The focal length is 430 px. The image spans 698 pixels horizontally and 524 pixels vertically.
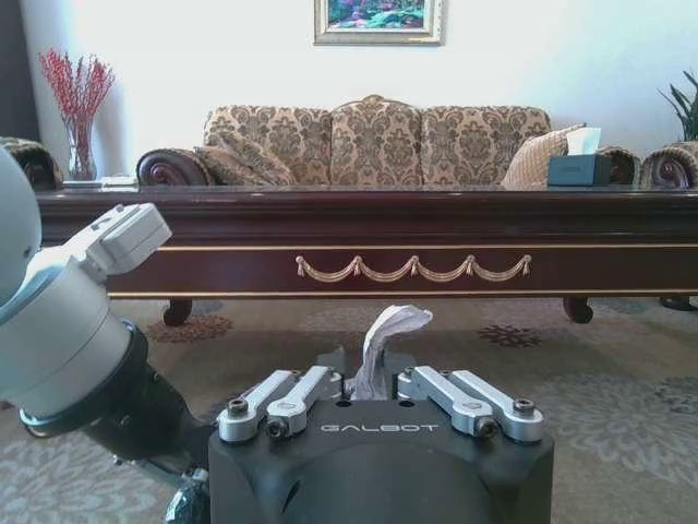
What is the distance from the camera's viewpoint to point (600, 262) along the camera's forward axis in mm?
826

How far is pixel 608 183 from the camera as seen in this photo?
1132 millimetres

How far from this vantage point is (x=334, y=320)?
1.62 meters

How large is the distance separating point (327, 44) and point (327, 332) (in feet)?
6.53

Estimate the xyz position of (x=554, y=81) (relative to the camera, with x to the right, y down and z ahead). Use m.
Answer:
(1.339, -1.168, 2.696)

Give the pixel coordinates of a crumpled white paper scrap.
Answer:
[384, 340]

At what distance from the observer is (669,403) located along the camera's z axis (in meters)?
1.01

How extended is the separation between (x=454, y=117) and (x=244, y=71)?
1.34 meters

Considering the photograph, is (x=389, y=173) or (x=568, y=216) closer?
(x=568, y=216)

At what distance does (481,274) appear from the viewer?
830 mm

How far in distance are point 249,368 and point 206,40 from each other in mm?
2298

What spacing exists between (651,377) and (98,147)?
3.12 meters

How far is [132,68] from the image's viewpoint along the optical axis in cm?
267.8

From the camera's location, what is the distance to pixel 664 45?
265.4cm

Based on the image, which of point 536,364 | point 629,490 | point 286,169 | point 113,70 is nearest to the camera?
point 629,490

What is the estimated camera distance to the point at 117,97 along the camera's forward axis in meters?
2.71

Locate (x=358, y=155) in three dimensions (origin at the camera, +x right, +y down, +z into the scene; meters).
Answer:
(0.082, -0.633, 2.476)
